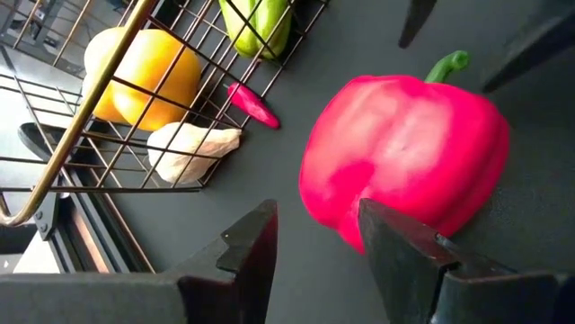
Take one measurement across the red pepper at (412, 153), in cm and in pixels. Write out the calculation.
Physical span ≈ 8.3 cm
Endpoints: (299, 183), (507, 129)
Span in the image = √((507 − 299)² + (183 − 129)²) = 215 px
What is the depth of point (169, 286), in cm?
3.4
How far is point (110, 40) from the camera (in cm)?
19.9
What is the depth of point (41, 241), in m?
0.338
